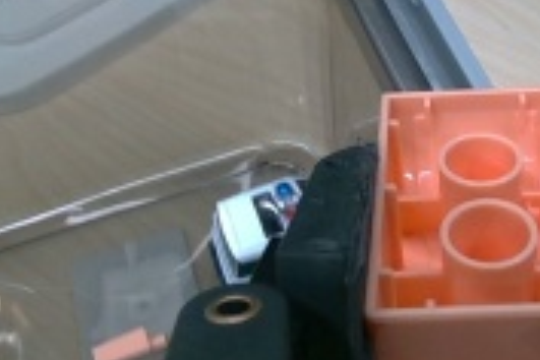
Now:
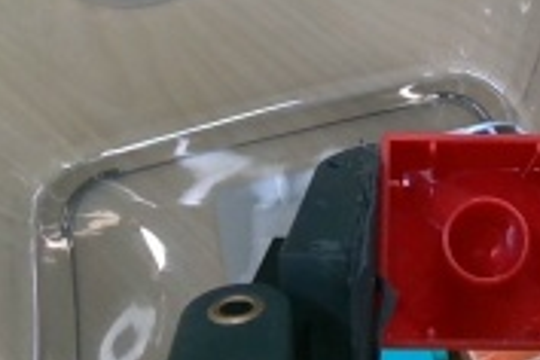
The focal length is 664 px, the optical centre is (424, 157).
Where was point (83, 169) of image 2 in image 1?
out of view
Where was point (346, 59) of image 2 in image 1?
[184, 140]
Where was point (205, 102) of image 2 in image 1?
[63, 188]
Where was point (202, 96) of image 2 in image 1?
[59, 182]
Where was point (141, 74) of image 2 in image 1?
out of view
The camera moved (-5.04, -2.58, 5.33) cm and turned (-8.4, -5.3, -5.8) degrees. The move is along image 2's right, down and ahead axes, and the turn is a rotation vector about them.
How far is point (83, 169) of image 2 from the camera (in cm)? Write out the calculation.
In image 1: out of view, so can't triangulate
Estimated depth ~ 26.5 cm
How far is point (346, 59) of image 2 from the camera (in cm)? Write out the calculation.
In image 1: (184, 140)
Lens distortion: small
Without the rotation = (184, 140) rotated by (8.4, 5.3, 5.8) degrees = (256, 22)
Shift in x = 256 - 346 = -90 px
Pixels from centre = 256 - 424 = -168 px
Depth = (focal length * move right - pixels from centre * move ahead) / shift = (664 * (-5.04) - (-168) * 5.33) / (-90) = (-3346.56 - (-895.44)) / (-90) = -2451.12 / (-90) = 27.2 cm
